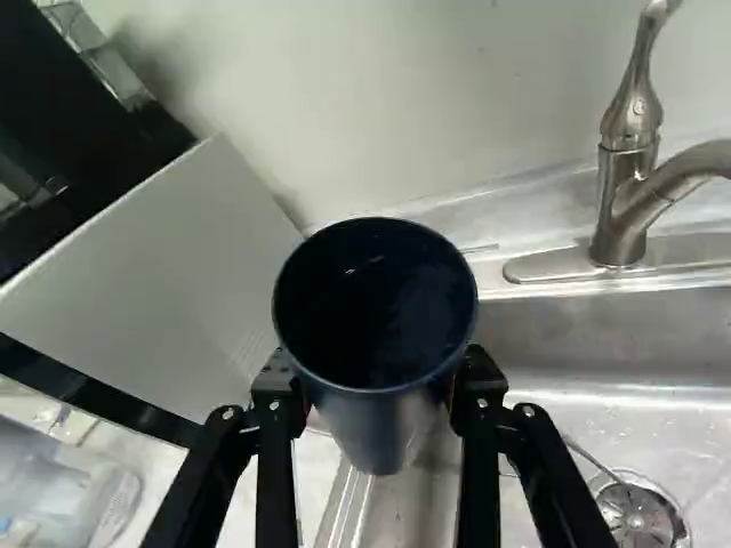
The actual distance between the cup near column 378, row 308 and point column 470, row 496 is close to 10 centimetres.
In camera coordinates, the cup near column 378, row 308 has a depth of 17 centimetres.
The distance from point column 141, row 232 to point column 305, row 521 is 37 centimetres.
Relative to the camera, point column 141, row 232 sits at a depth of 31 centimetres.
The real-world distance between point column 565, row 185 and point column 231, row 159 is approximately 49 centimetres.
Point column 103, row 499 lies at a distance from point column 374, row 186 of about 67 centimetres.
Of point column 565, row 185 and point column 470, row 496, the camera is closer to point column 470, row 496.
